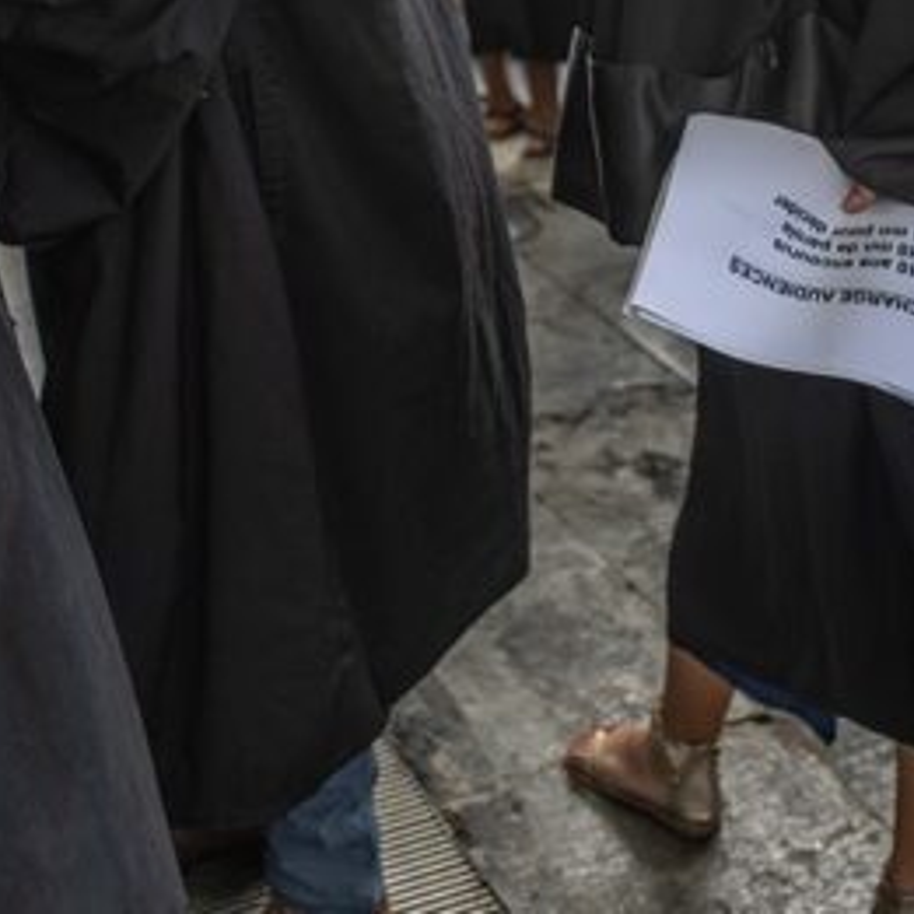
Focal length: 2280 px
(1) Who's farther from the camera here, point 166,92 or the sandal seen at 656,779?
Solution: sandal seen at 656,779
(2) Judging from the image, how far is the sandal seen at 656,779 from point 863,446 in feet?
Solution: 1.7
(3) What is the depth value of point 863,446 in feet?
Solution: 5.9
(4) What is the direct line distance between point 166,92 and point 110,418 in feet?
Solution: 0.9
(5) Camera distance of point 110,418 in feet?
Solution: 5.8
